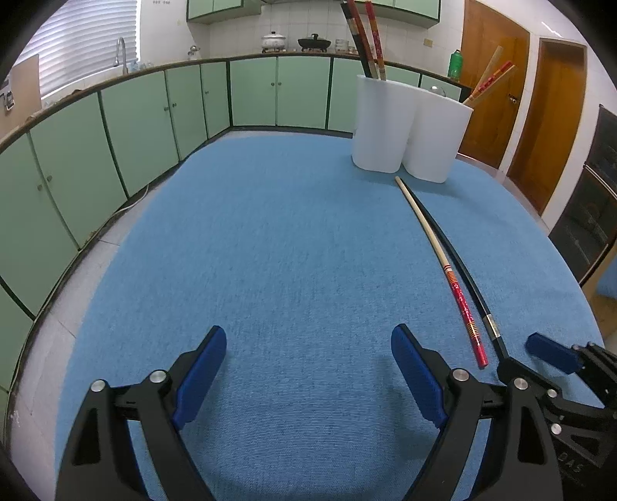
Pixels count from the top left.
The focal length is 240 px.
1. Give me the depth of the surface at [184, 81]. [m] A rough figure will do.
Close to 1.08 m.
2. Camera-to-surface at [397, 446] range in m? A rough figure will do.
Around 0.09 m.
3. In this picture, how far from the camera is the surface at [346, 322] in m? A rough figure will do.
I'd estimate 0.14 m.
